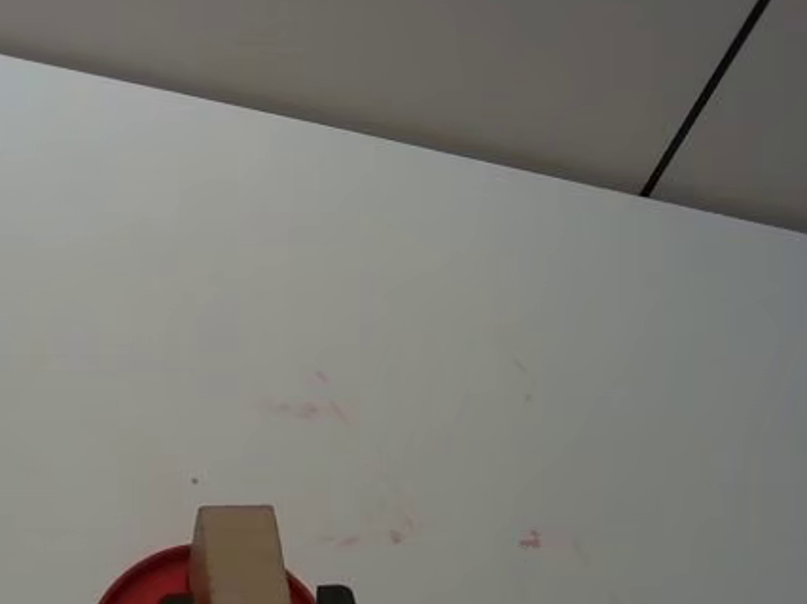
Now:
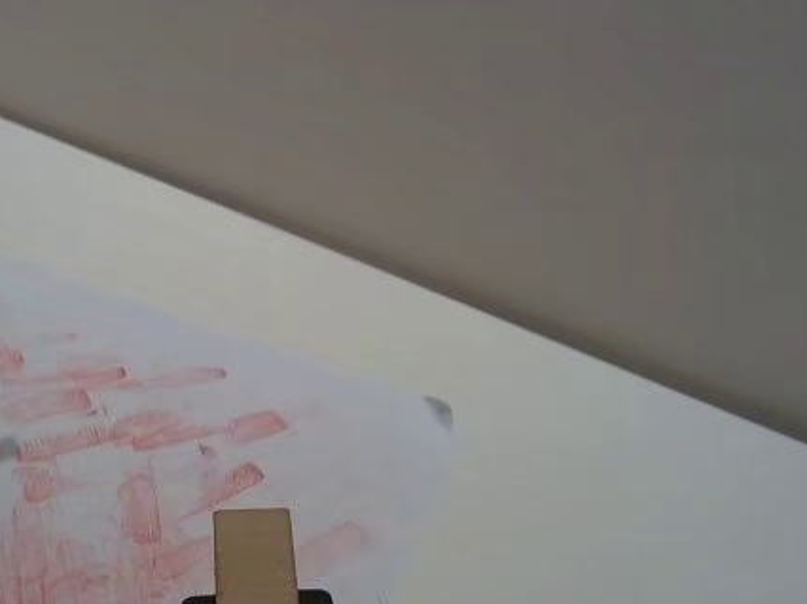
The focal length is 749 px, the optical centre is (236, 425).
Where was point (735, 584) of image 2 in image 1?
[208, 199]
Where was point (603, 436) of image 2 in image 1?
[109, 123]
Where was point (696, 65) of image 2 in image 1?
out of view
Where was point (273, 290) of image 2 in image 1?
out of view
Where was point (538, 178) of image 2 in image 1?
out of view
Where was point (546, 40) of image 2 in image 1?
out of view
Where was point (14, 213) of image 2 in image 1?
out of view
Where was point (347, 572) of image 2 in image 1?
out of view
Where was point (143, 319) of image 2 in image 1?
out of view
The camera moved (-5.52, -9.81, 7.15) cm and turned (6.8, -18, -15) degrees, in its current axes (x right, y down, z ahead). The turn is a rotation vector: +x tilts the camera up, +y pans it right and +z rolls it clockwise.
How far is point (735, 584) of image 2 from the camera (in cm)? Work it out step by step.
Same point in image 1: (208, 199)
Lens distortion: small
With the camera's turn undone = (208, 199) rotated by (-6.8, 18, 15) degrees = (494, 316)
Disparity in y = 316 - 584 = -268 px
Pixels from centre = 316 - 425 = -109 px
Depth = (focal length * move down - pixels from centre * move ahead) / disparity = (749 * (-9.81) - (-109) * 7.15) / (-268) = (-7347.69 - (-779.35)) / (-268) = -6568.34 / (-268) = 24.5 cm
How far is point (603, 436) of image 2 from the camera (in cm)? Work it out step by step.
Same point in image 1: (109, 123)
Lens distortion: small
With the camera's turn undone = (109, 123) rotated by (-6.8, 18, 15) degrees = (413, 228)
Disparity in y = 228 - 436 = -208 px
Pixels from centre = 228 - 425 = -197 px
Depth = (focal length * move down - pixels from centre * move ahead) / disparity = (749 * (-9.81) - (-197) * 7.15) / (-208) = (-7347.69 - (-1408.55)) / (-208) = -5939.14 / (-208) = 28.6 cm
